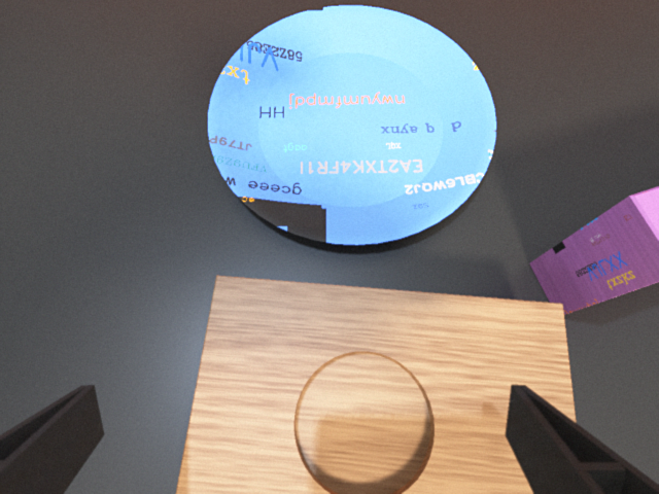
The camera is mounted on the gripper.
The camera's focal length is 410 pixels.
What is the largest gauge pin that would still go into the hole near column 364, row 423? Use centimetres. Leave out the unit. 5.0
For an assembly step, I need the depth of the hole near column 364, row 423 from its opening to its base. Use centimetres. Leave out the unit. 0.7
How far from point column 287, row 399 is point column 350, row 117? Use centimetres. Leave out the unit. 15.6
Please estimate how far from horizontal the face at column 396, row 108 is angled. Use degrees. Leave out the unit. 0
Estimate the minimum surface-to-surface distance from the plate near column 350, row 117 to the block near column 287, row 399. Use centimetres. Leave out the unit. 2.6
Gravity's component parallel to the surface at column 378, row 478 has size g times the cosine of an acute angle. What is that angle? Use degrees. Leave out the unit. 90
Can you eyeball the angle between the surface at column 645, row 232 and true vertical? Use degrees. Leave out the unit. 0
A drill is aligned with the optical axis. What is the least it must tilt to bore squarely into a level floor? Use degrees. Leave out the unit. 20
